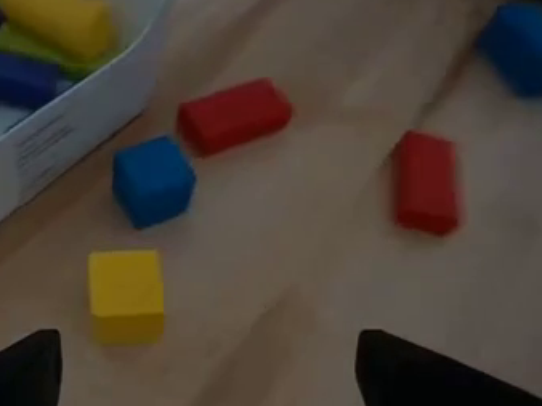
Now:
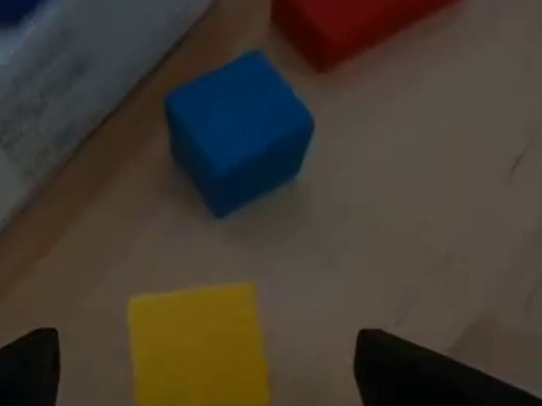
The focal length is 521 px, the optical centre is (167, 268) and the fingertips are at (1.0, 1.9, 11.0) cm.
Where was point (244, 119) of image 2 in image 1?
[158, 170]
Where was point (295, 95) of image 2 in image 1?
[188, 164]
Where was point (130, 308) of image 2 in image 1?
[90, 259]
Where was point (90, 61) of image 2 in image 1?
[74, 129]
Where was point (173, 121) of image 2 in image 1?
[117, 166]
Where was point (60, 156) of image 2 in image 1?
[42, 184]
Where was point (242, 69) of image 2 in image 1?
[159, 145]
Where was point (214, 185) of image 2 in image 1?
[138, 205]
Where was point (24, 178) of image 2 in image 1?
[21, 192]
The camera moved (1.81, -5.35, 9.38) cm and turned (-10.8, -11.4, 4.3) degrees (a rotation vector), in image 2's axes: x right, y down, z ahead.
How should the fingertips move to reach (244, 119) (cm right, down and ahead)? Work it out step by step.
In image 1: (158, 170)
Lens distortion: small
Without the rotation = (158, 170) rotated by (10.8, 11.4, -4.3) degrees = (254, 58)
Shift in y = 58 − 119 = -61 px
Pixels from centre = 58 − 268 = -210 px
Depth = (focal length × move down − pixels from centre × move ahead) ÷ shift = (521 × (-5.35) − (-210) × 9.38) ÷ (-61) = (-2787.35 − (-1969.8)) ÷ (-61) = -817.55 ÷ (-61) = 13.4 cm
Right of the camera = (x − centre x) × depth ÷ focal length = (244 − 167) × 13.4 ÷ 521 = 2.0 cm
Down from the camera = (y − centre y) × depth ÷ focal length = (119 − 268) × 13.4 ÷ 521 = -3.8 cm
From the fingertips = (right, down, depth) − fingertips = (2.0, -3.8, 13.4) − (1.0, 1.9, 11.0) = (1.0, -5.7, 2.4) cm
If I closed now, would that point be between the fingertips? no
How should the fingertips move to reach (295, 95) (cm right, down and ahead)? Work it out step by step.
In image 1: (188, 164)
Lens distortion: small
Without the rotation = (188, 164) rotated by (10.8, 11.4, -4.3) degrees = (286, 46)
Shift in y = 46 − 95 = -49 px
Pixels from centre = 46 − 268 = -222 px
Depth = (focal length × move down − pixels from centre × move ahead) ÷ shift = (521 × (-5.35) − (-222) × 9.38) ÷ (-49) = (-2787.35 − (-2082.36)) ÷ (-49) = -704.99 ÷ (-49) = 14.4 cm
Right of the camera = (x − centre x) × depth ÷ focal length = (295 − 167) × 14.4 ÷ 521 = 3.5 cm
Down from the camera = (y − centre y) × depth ÷ focal length = (95 − 268) × 14.4 ÷ 521 = -4.8 cm
From the fingertips = (right, down, depth) − fingertips = (3.5, -4.8, 14.4) − (1.0, 1.9, 11.0) = (2.5, -6.7, 3.4) cm
If I closed now, would that point be between the fingertips? no
